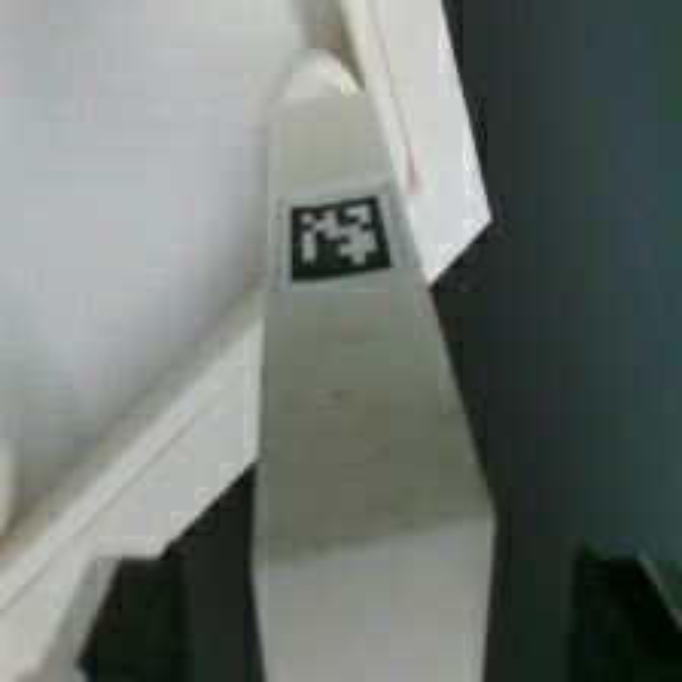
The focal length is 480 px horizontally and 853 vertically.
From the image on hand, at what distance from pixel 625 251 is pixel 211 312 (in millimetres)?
188

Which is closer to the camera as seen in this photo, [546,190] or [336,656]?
[336,656]

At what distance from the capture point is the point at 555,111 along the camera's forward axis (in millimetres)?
204

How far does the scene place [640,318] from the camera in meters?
0.23

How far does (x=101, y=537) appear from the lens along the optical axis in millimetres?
185

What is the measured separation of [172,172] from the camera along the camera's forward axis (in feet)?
0.60

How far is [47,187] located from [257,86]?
0.08 meters

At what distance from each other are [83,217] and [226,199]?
5.3 centimetres

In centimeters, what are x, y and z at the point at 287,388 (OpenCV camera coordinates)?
(-0.9, 0.5, 7.7)

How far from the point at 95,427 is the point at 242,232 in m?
0.08

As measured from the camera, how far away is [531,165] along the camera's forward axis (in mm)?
208

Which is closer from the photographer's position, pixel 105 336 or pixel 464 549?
pixel 464 549

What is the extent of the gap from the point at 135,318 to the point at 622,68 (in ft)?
0.69

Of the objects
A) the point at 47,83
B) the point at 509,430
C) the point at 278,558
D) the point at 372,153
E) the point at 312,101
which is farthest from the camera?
the point at 509,430

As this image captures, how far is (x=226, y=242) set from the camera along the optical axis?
0.19m

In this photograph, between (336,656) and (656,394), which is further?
(656,394)

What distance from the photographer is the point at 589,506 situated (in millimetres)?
255

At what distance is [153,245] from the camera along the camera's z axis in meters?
0.19

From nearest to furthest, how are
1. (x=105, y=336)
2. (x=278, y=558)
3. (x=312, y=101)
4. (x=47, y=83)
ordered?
1. (x=278, y=558)
2. (x=312, y=101)
3. (x=47, y=83)
4. (x=105, y=336)

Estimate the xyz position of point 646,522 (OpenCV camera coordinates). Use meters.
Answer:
(0.164, 0.057, 0.264)

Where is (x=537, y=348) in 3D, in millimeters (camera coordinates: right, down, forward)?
(91, 3, 229)

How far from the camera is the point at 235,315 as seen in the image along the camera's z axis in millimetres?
193
